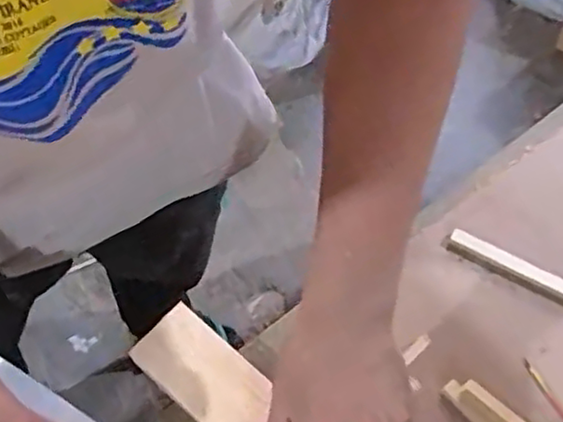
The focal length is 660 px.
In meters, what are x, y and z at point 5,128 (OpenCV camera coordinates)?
(-0.134, -0.040, 0.311)

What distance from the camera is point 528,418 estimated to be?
0.539 metres

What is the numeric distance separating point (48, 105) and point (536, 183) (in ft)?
1.642

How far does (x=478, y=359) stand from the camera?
0.557m

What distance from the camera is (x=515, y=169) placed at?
0.661m

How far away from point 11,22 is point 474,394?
445 mm

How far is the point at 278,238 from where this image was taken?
1438 millimetres

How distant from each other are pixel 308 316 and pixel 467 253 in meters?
0.232

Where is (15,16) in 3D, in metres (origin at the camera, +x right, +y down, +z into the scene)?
(-0.101, -0.073, 0.247)

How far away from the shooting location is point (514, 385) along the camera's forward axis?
21.77 inches

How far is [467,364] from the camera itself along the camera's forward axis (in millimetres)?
554

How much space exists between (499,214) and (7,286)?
1.490 ft

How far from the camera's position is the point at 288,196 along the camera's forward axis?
4.886 ft

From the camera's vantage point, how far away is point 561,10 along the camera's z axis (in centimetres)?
180.3

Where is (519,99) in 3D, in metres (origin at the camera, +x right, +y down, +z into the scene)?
(0.556, -0.260, 1.615)

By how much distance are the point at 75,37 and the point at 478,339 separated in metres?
0.425

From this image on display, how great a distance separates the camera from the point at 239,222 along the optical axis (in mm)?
1444

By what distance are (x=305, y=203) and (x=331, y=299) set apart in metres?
1.072
